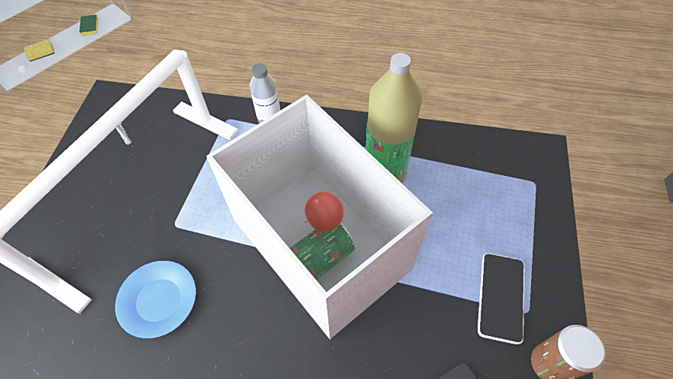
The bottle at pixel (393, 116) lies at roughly 75.3 centimeters from the camera.
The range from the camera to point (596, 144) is 181.8 centimeters.
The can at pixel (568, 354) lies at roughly 66.1 centimeters from the camera.
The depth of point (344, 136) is 75.2 centimeters.
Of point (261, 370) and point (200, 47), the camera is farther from point (200, 47).
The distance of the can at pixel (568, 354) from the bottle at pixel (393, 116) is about 43.7 centimeters.
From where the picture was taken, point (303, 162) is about 92.9 centimeters away.
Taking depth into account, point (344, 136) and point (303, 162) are 19.6 centimeters apart.
